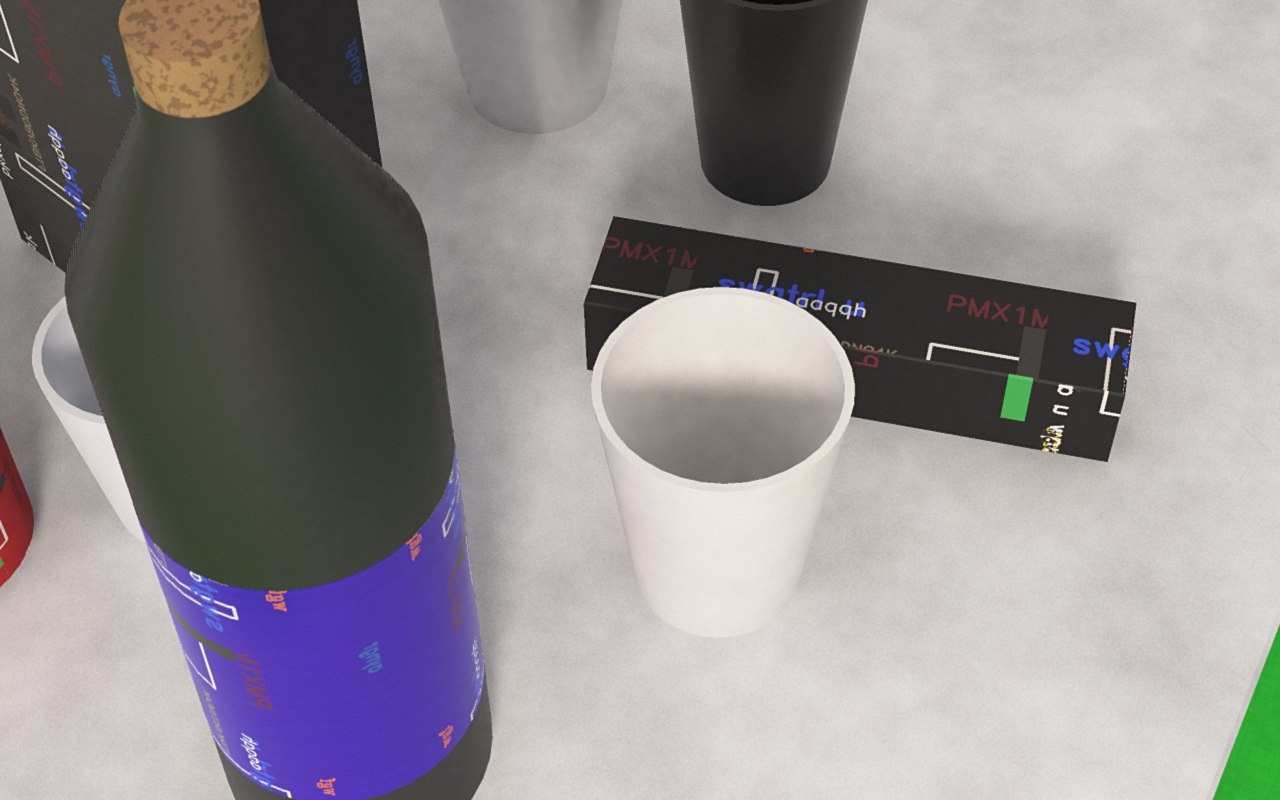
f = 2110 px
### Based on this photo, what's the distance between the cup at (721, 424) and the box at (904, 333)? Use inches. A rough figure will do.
approx. 3 in

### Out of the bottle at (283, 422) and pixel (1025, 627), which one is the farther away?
pixel (1025, 627)

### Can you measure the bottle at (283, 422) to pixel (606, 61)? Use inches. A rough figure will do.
approx. 16 in

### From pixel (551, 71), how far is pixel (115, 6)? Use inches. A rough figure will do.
approx. 9 in

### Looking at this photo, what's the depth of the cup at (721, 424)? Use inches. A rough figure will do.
approx. 28 in

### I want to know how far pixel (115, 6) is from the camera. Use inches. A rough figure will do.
approx. 25 in

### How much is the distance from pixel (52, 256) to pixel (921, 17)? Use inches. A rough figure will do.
approx. 15 in

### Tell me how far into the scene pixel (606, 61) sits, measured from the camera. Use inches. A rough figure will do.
approx. 34 in

